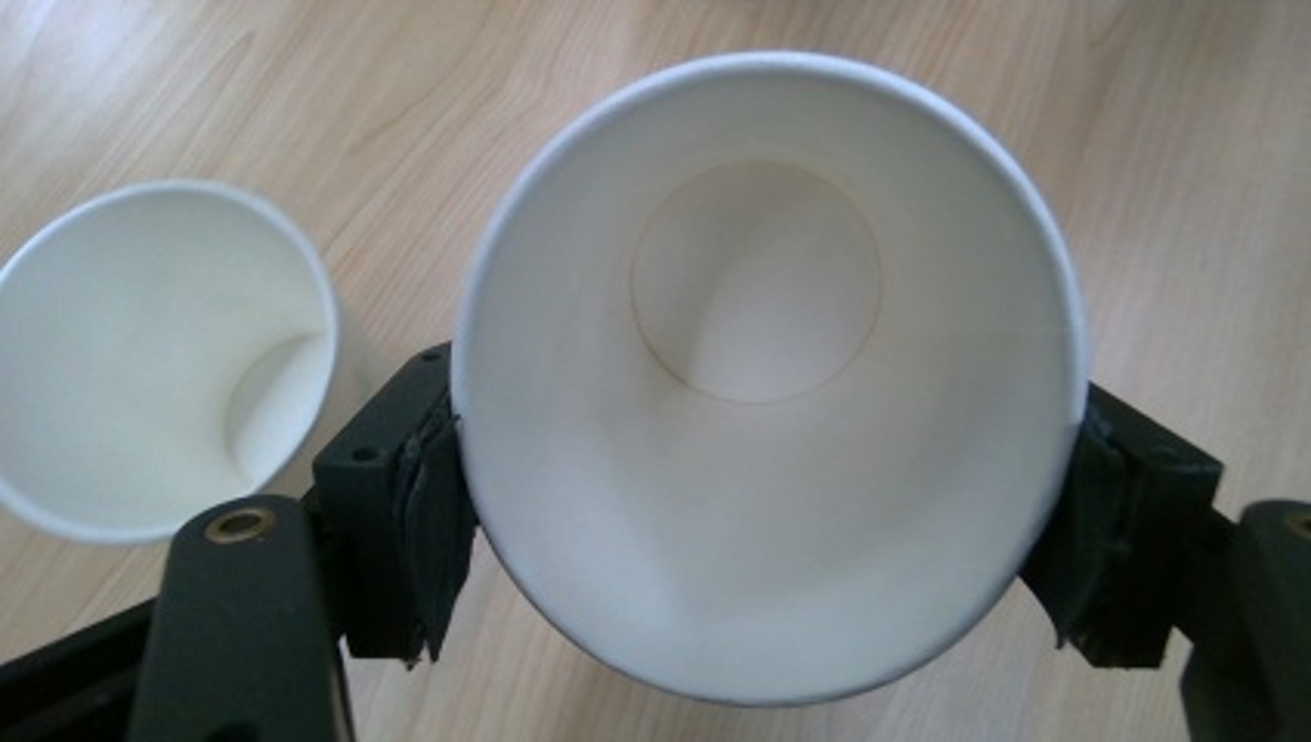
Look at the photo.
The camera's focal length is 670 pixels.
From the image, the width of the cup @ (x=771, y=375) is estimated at 7.3cm.
